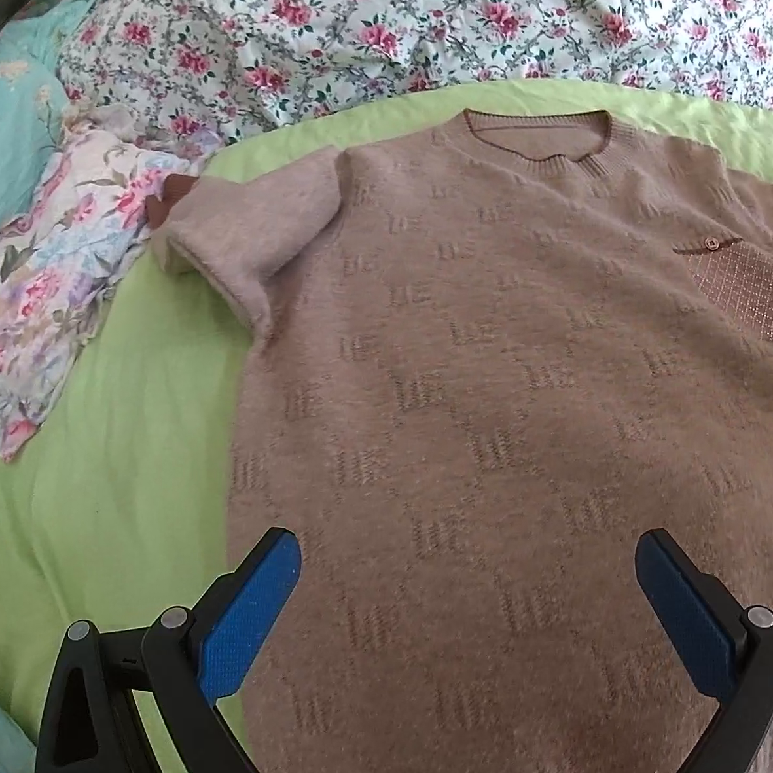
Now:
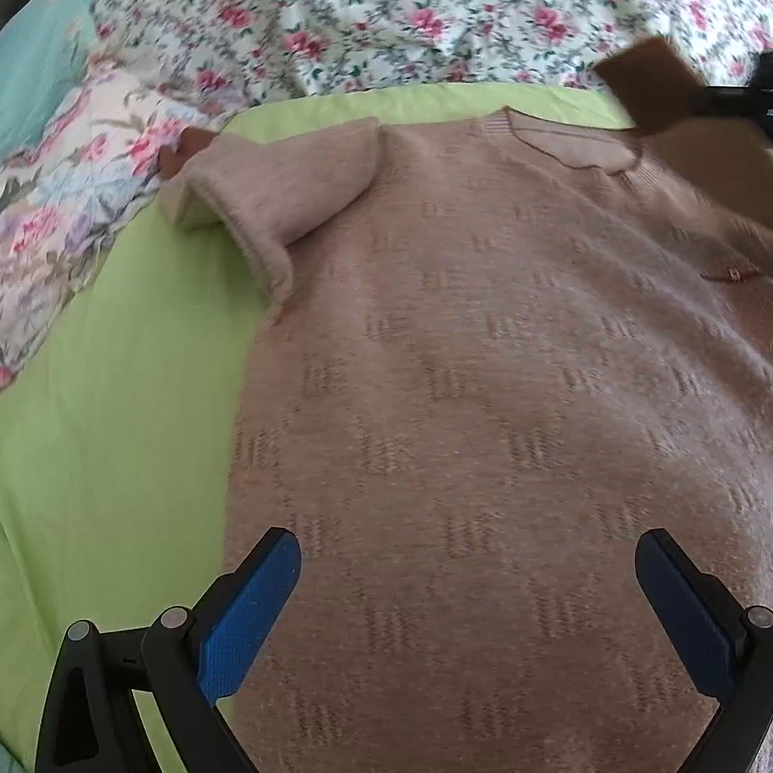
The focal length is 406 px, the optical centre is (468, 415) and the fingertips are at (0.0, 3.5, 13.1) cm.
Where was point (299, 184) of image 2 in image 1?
[265, 224]
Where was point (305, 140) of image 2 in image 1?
[268, 179]
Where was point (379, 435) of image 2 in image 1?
[353, 450]
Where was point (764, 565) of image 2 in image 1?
[747, 548]
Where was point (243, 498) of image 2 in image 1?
[240, 517]
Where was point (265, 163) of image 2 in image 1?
[231, 209]
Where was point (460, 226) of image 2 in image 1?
[426, 238]
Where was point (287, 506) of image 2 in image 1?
[277, 522]
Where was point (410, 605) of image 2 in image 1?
[385, 604]
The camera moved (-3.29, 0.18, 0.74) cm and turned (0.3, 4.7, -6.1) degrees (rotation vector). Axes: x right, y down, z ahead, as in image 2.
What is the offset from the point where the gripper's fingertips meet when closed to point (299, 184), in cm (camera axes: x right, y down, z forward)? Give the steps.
In image 1: (265, 224)
Lens distortion: too large to triangulate
Depth ≈ 19.9 cm
Right of the camera ≈ -10.1 cm
Down from the camera ≈ -13.8 cm
From the fingertips = (right, down, depth) - fingertips = (-10.1, -13.8, 19.9) - (0.0, 3.5, 13.1) = (-10.1, -17.3, 6.8) cm
Between the fingers? no
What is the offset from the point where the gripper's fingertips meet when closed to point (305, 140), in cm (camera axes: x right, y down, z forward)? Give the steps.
In image 1: (268, 179)
Lens distortion: too large to triangulate
Depth ≈ 20.0 cm
Right of the camera ≈ -10.4 cm
Down from the camera ≈ -17.6 cm
From the fingertips = (right, down, depth) - fingertips = (-10.4, -17.6, 20.0) - (0.0, 3.5, 13.1) = (-10.4, -21.1, 6.9) cm
Between the fingers? no
